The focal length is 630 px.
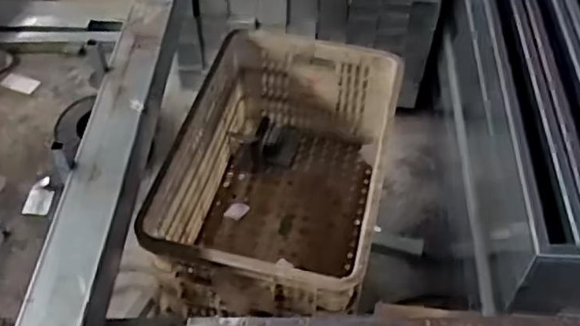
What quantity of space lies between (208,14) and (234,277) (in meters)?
0.90

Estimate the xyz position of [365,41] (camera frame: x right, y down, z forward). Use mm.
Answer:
(201, -325, 1672)

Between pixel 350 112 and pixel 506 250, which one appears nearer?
pixel 506 250

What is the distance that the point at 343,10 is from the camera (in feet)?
5.28

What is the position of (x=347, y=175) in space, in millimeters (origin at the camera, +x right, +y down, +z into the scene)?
(120, 27, 1308)

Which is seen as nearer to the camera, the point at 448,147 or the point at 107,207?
the point at 107,207

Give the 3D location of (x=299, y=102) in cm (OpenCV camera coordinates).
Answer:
(2.1, -12.9, 134.3)

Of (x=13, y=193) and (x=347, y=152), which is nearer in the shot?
(x=347, y=152)

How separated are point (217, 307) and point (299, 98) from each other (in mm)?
493

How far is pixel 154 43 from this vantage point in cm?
103.7

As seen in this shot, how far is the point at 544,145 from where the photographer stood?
40.48 inches

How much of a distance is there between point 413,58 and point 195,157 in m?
0.83

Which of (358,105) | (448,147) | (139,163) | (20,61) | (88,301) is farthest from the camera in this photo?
(20,61)

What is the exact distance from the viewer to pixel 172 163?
1036 millimetres

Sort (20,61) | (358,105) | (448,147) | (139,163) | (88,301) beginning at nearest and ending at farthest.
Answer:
1. (88,301)
2. (139,163)
3. (358,105)
4. (448,147)
5. (20,61)

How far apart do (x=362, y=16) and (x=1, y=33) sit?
122.1cm

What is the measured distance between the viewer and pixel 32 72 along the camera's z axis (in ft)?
6.48

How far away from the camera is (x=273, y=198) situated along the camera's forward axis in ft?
4.23

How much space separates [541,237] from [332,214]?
1.463 feet

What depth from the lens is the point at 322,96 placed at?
51.13 inches

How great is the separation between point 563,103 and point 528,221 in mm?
261

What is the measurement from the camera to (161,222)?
102.1 centimetres

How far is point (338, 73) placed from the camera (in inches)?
48.78
